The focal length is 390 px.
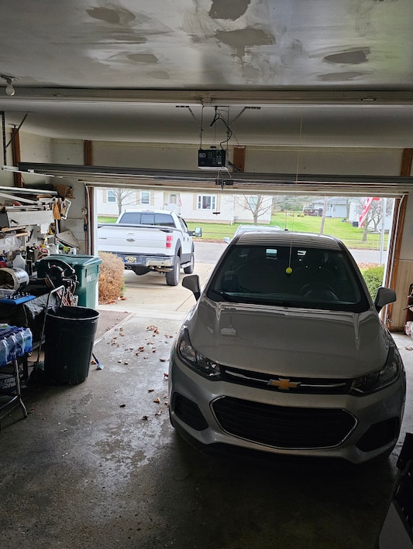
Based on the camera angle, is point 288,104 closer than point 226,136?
Yes

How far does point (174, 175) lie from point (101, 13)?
4.61 meters

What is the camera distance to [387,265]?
7590mm

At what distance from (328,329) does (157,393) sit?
7.26 feet

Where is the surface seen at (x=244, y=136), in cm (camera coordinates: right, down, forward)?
(60, -218, 622)

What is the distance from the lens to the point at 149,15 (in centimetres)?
228

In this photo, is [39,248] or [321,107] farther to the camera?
[39,248]

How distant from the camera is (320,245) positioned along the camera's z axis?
13.5ft

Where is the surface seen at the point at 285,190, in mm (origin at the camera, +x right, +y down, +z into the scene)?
(1508, -1596, 7469)

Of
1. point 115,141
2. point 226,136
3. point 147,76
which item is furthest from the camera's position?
point 115,141

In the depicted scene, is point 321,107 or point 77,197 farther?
point 77,197

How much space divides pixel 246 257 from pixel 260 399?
1856mm

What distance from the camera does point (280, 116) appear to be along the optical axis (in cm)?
468

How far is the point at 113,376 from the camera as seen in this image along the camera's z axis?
4.75 m

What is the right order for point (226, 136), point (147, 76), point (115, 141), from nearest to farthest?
point (147, 76) < point (226, 136) < point (115, 141)

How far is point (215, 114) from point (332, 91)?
1.58 meters

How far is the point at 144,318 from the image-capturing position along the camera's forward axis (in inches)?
289

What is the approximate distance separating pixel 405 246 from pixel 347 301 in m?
4.71

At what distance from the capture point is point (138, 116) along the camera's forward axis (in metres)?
5.10

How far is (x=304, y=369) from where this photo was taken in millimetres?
2584

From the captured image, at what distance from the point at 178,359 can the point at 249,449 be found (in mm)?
830

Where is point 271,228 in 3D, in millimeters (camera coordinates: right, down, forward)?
(861, -606, 5173)

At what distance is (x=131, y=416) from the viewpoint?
12.6 feet
